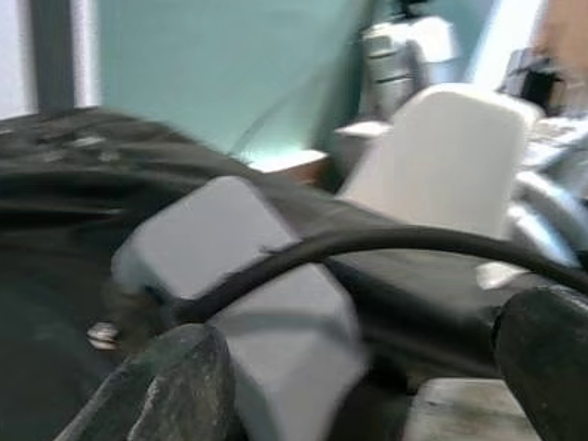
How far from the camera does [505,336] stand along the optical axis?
0.319ft

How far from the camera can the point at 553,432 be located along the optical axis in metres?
0.081

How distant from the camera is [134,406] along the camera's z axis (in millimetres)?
70

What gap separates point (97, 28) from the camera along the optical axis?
83.2 cm

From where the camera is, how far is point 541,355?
0.284 feet

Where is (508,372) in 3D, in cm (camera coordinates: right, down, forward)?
(3.6, 2.5, 9.7)

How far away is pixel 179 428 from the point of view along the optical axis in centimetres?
7.3

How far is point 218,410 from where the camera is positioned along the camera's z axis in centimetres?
9.1

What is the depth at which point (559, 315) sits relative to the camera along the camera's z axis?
3.43 inches

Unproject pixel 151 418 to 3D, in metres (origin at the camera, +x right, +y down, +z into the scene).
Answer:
(-0.016, 0.023, 0.069)

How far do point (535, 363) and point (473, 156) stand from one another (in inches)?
34.56

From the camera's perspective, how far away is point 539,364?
0.283 ft

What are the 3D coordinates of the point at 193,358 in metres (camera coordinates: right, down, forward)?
(-0.014, 0.020, 0.084)
